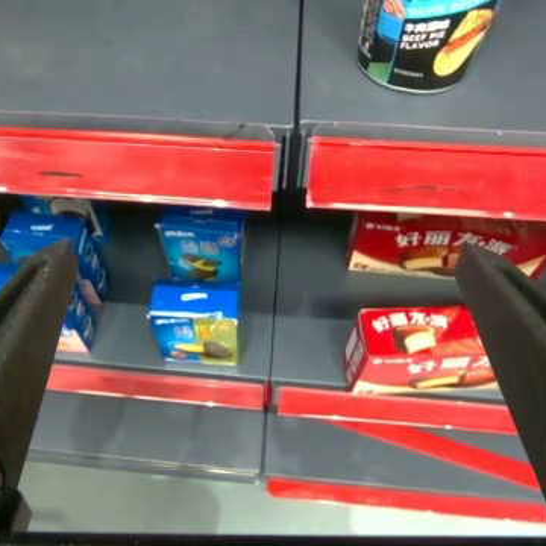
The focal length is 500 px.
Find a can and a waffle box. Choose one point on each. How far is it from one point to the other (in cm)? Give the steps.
Can: pixel (423, 35), depth ≈ 25.8 cm
Waffle box: pixel (404, 243), depth ≈ 67.1 cm
Gap in the image plane ≈ 15.6 cm
Depth gap = 67.1 − 25.8 = 41.3 cm
Total distance = √(gap in the image plane² + depth gap²) = √(15.6² + 41.3²) = 44.1 cm
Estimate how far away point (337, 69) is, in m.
0.301
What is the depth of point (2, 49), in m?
0.326
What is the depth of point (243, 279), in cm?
73.5
